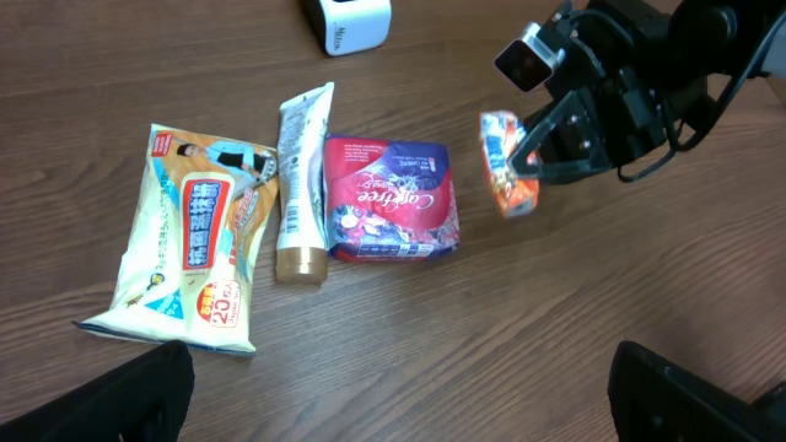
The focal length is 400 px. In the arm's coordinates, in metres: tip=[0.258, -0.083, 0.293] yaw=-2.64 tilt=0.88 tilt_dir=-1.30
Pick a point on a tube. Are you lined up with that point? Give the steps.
Tube: at (301, 253)
Spot straight below the gripper: (303, 379)
Offset right in the picture ≈ -0.014 m
Offset up in the picture ≈ 0.105 m
Picture right, in the arm's axes = (cos(yaw), sin(yaw)) = (cos(-2.64), sin(-2.64)) = (-0.877, -0.481)
Picture up, in the arm's axes = (-sin(yaw), cos(yaw)) = (0.481, -0.877)
Move = offset right × picture right + offset up × picture up = -0.014 × (-0.877, -0.481) + 0.105 × (0.481, -0.877) = (0.063, -0.085) m
Goal = tip + move = (0.258, -0.083) + (0.063, -0.085) = (0.321, -0.168) m
Length of the move = √(0.063² + (-0.085)²) = 0.106 m
Lined up (within 0.02 m)? 0.106 ≥ 0.02, so no
